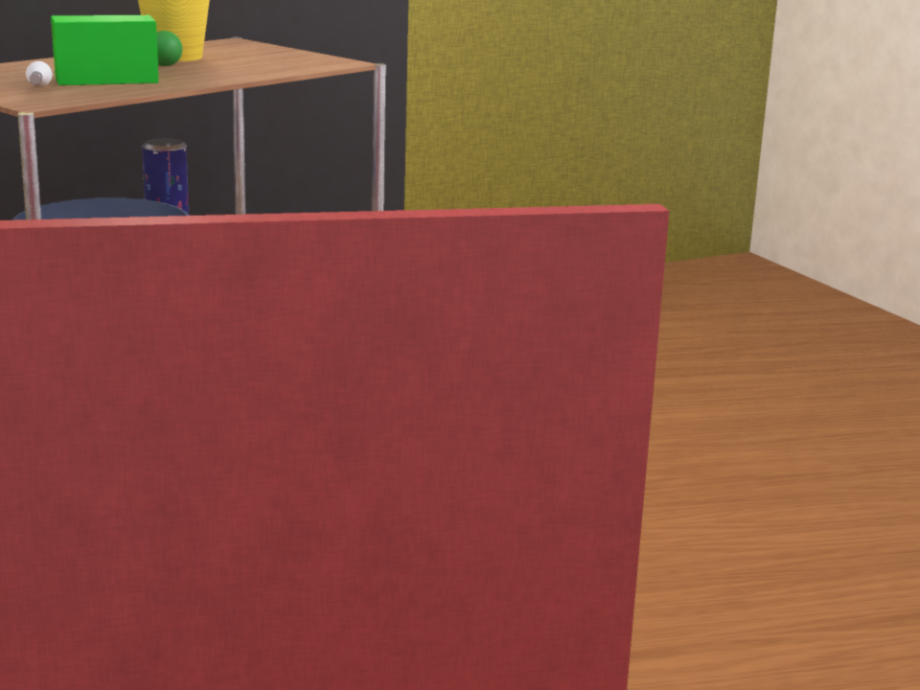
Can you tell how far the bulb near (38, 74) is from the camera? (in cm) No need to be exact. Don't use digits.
one hundred forty-two centimetres
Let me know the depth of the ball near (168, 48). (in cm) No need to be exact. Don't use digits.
one hundred fifty-seven centimetres
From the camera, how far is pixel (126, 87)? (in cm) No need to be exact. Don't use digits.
one hundred forty-six centimetres
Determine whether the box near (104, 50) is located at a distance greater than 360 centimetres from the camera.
no
